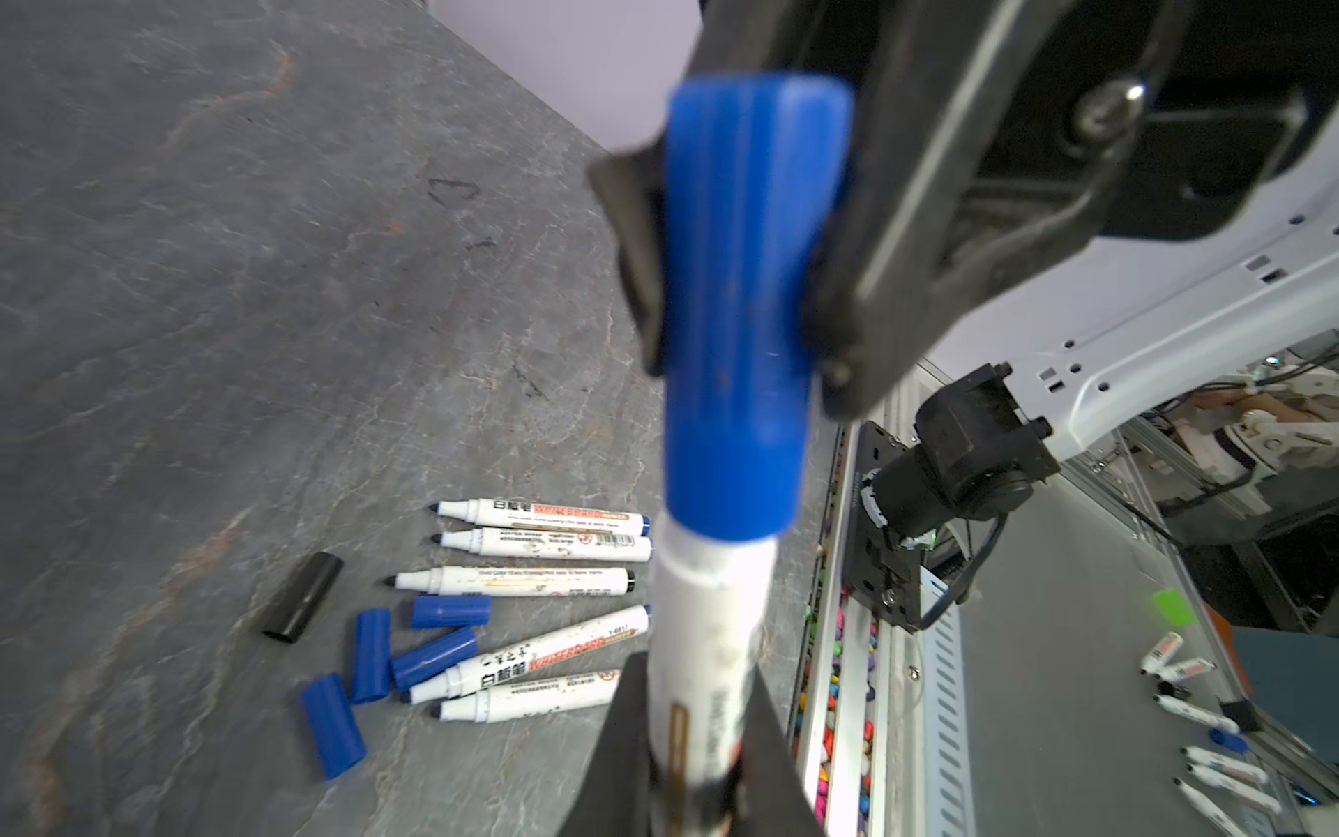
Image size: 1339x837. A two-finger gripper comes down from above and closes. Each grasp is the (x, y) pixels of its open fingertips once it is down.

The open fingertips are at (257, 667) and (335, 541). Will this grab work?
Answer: Yes

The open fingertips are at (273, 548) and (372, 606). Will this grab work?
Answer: No

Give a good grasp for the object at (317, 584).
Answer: [[265, 669], [342, 543]]

